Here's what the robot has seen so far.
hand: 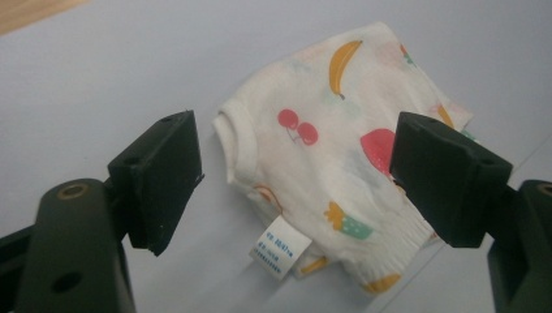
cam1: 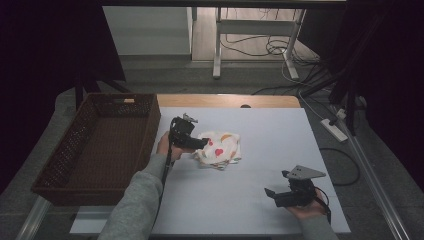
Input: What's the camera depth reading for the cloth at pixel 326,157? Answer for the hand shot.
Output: 17.5 cm.
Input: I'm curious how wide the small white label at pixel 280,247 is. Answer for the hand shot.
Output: 2.0 cm.
